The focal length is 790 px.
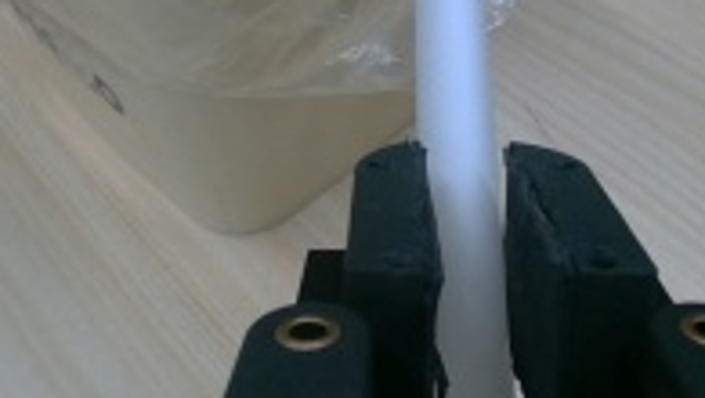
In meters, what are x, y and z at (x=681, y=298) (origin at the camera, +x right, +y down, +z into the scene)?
(0.114, 0.034, 0.267)

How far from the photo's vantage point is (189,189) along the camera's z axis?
0.886 ft

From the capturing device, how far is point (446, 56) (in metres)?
0.125

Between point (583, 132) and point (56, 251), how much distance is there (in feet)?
0.669

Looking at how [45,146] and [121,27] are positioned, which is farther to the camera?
[45,146]

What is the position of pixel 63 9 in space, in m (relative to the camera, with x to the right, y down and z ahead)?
(-0.080, -0.053, 0.220)

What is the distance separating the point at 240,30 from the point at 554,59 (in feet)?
0.588

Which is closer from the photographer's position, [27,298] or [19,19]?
[27,298]

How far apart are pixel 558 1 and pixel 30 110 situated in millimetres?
233

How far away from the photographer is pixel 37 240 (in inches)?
11.30

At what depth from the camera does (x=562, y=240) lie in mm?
80

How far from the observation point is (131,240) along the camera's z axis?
28.6cm

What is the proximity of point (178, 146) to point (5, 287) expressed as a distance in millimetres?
85

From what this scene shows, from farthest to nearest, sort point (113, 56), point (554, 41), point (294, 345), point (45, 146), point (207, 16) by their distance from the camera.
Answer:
point (554, 41) > point (45, 146) > point (113, 56) > point (207, 16) > point (294, 345)

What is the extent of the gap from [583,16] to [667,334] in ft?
0.992

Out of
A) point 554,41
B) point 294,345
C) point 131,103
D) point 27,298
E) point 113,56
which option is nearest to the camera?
point 294,345

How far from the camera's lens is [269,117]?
0.773 ft

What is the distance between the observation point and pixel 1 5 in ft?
1.174

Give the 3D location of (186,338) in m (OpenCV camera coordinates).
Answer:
(-0.054, 0.046, 0.265)

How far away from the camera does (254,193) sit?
267mm

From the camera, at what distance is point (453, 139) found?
0.115 metres

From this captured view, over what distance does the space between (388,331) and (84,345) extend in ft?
0.688
